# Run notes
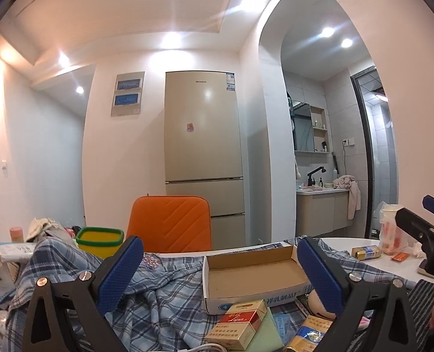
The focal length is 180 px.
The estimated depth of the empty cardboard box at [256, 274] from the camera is 374 millimeters.
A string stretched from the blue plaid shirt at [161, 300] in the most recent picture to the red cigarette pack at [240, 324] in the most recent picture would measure 169 millimeters.
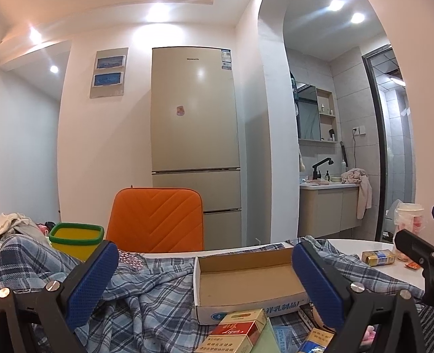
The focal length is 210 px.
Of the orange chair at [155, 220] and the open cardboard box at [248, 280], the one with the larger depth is the orange chair.
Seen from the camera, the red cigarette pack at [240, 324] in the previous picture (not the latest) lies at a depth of 175 millimeters.
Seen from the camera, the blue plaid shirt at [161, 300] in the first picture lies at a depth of 269 millimeters.
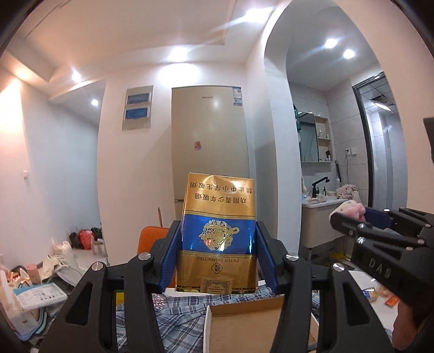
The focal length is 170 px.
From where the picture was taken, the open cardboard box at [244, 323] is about 294 millimeters away.
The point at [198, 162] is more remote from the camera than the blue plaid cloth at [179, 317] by 775 millimeters.
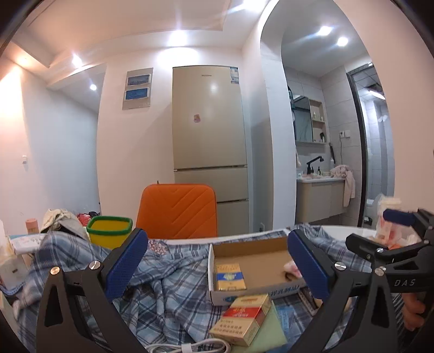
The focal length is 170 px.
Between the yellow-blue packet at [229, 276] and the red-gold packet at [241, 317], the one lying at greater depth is the yellow-blue packet.
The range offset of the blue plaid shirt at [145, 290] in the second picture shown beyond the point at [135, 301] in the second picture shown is 50 millimeters.
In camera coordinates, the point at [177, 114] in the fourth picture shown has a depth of 1085 millimeters.
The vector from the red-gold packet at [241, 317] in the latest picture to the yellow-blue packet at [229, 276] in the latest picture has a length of 127 millimeters.
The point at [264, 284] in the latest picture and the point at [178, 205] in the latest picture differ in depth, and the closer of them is the point at [264, 284] in the latest picture.
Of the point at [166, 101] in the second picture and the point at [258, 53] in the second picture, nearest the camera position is the point at [166, 101] in the second picture.
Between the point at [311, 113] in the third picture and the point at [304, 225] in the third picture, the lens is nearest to the point at [304, 225] in the third picture.
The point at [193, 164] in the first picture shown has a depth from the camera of 1174 millimeters.
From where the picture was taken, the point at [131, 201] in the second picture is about 665 millimeters away.
